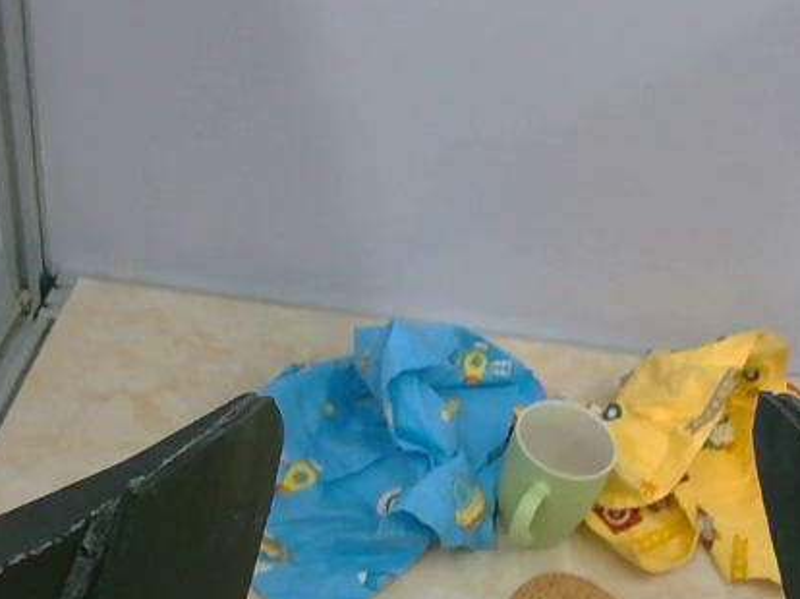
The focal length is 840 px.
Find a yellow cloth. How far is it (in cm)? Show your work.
Position in the image: (679, 499)
Edges: (681, 562), (692, 350)
Size in pixels = sqrt((692 - 681)^2 + (562 - 350)^2) = 212 px
Real size ≈ 18.8 cm
Depth = focal length * real size / size in pixels = 840 * 18.8 / 212 = 74.5 cm
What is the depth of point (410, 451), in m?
0.671
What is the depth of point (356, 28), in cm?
70.4
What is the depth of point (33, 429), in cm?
64.5
